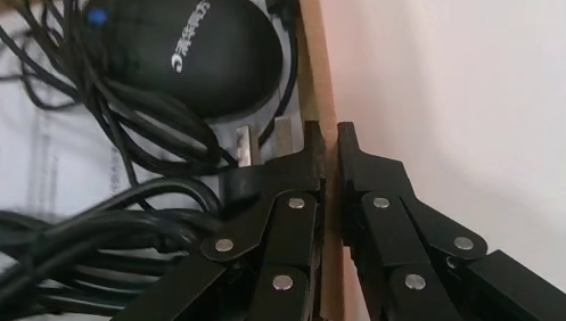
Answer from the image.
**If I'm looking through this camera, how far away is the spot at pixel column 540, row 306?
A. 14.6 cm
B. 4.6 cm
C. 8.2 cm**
C.

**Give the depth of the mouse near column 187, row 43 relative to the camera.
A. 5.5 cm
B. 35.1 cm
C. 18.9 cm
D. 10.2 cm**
C.

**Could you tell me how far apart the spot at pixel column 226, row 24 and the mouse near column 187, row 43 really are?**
1.7 cm.

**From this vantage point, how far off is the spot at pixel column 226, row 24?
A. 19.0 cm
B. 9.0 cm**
A.

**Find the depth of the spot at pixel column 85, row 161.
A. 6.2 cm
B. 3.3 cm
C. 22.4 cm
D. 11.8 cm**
C.

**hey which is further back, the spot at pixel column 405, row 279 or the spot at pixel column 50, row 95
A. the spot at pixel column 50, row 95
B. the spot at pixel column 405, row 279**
A.

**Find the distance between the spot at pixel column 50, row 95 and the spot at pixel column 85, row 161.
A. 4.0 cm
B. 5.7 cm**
A.

